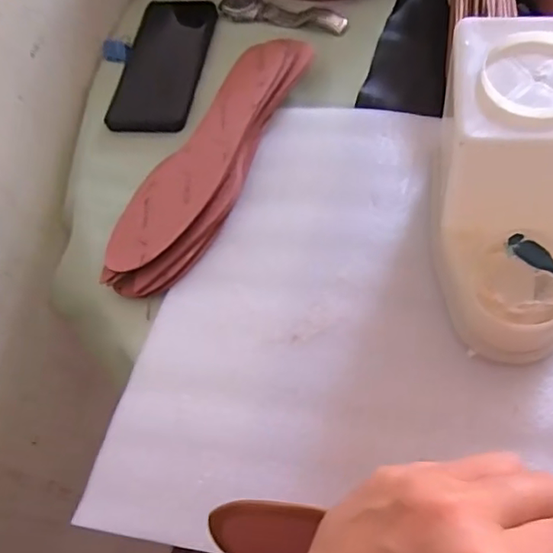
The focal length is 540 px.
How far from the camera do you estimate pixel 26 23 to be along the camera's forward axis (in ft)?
1.795

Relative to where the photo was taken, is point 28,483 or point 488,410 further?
point 28,483

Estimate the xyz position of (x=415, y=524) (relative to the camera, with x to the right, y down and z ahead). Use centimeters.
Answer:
(4.8, 8.7, 17.2)

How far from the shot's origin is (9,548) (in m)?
0.605

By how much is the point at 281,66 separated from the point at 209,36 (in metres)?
0.126

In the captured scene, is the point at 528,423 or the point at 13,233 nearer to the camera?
the point at 528,423

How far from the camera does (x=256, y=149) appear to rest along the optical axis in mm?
491

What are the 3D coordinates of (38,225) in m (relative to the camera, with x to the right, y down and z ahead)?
(-0.218, -0.042, 0.569)

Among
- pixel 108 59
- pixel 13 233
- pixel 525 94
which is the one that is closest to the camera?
pixel 525 94

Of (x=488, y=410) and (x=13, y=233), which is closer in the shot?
(x=488, y=410)

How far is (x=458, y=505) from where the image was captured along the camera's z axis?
0.173m

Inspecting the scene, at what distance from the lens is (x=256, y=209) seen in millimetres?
458

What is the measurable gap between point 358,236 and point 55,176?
321mm

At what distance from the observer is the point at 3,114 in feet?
1.724

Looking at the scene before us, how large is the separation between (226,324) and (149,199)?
0.146m

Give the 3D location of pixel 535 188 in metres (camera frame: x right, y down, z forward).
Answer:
(0.156, -0.052, 0.311)

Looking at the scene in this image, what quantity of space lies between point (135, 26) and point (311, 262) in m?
0.355

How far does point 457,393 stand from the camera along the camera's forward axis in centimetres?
33.0

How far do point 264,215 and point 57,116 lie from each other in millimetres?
252

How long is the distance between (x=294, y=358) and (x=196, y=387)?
0.069m

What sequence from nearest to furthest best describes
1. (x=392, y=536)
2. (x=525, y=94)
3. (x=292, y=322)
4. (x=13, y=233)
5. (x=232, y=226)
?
(x=392, y=536) < (x=525, y=94) < (x=292, y=322) < (x=232, y=226) < (x=13, y=233)

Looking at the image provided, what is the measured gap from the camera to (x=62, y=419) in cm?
63.2

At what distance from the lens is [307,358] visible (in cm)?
37.0
